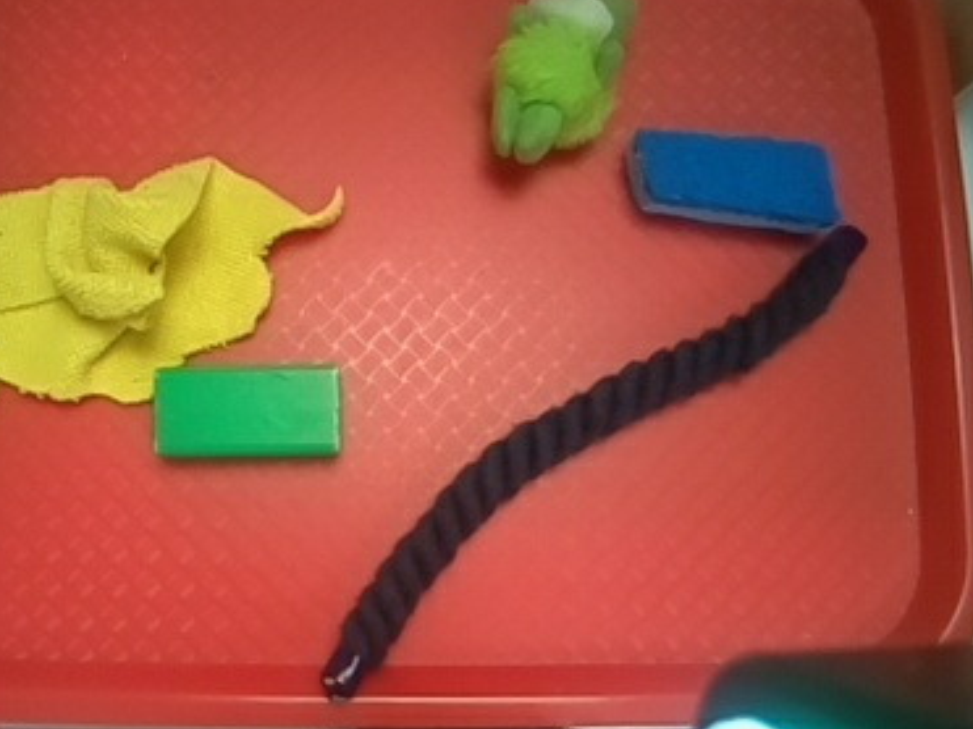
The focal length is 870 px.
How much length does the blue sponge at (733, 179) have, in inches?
Approx. 2.8 inches

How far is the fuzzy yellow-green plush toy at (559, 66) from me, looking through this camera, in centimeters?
Approx. 26.4 centimeters

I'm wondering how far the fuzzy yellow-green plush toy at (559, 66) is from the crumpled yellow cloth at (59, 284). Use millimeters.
Approx. 170 millimeters

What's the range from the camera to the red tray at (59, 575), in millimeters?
Approx. 291 millimeters

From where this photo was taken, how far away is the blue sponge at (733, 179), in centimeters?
Approx. 28.5 centimeters

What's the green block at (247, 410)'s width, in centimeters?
Approx. 2.9 centimeters

